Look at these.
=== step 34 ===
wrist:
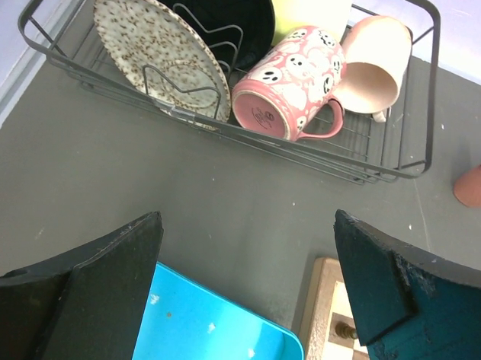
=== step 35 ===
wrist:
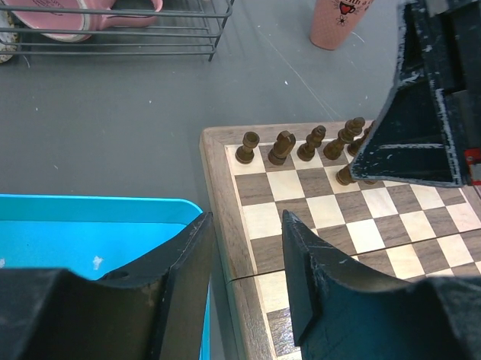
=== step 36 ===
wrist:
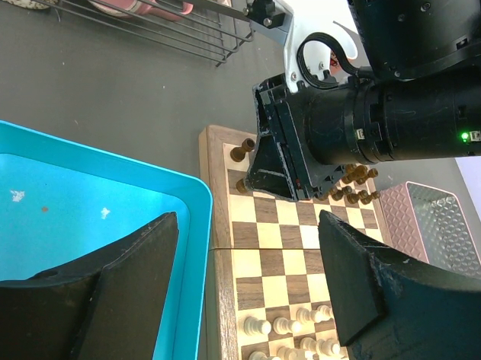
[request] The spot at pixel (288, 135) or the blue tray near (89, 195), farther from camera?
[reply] blue tray near (89, 195)
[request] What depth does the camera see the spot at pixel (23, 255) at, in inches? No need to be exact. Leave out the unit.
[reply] 9
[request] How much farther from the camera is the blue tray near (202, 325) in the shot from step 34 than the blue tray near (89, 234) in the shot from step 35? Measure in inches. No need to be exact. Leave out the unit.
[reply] 3
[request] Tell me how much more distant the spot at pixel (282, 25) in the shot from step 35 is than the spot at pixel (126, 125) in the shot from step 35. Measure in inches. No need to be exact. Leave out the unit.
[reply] 5
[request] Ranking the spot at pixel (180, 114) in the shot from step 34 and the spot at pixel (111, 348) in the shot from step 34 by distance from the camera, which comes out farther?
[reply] spot at pixel (180, 114) in the shot from step 34
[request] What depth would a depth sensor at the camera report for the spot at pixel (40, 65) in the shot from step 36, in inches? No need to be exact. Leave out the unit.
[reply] 12
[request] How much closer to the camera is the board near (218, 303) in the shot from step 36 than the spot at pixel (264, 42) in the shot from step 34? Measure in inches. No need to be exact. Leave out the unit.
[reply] 3
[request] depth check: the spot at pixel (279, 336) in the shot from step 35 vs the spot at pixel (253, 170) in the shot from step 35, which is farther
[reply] spot at pixel (253, 170) in the shot from step 35
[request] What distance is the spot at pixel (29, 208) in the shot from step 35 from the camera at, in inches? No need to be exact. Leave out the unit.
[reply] 8
